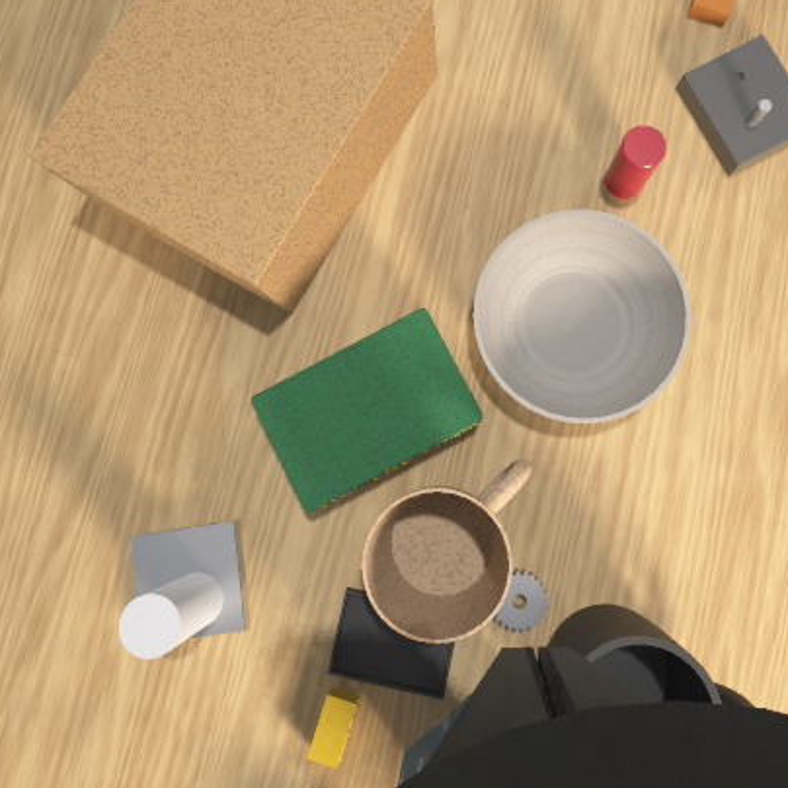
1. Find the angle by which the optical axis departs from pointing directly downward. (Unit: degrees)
7°
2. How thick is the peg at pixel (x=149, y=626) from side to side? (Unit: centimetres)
3.1 centimeters
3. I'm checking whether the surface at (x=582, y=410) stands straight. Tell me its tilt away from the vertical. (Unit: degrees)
32°
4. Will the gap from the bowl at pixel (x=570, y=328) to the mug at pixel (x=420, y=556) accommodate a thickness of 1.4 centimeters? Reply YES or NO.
YES
